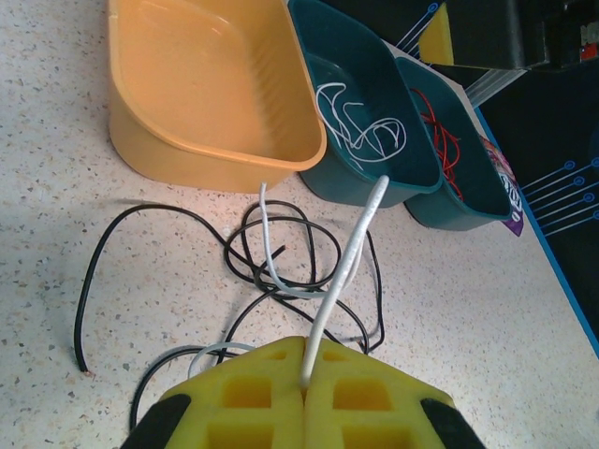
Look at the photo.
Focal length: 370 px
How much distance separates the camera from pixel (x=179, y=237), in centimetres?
Looks like 25.8 centimetres.

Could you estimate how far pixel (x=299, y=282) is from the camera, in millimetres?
Maybe 298 millimetres.

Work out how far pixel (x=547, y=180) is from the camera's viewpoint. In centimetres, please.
Depth: 73.9 centimetres.

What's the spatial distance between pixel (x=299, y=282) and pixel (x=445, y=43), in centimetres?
Estimated: 19.7 centimetres.

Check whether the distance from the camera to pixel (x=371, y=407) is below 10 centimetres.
Yes

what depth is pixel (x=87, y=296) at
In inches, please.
About 8.2 inches.

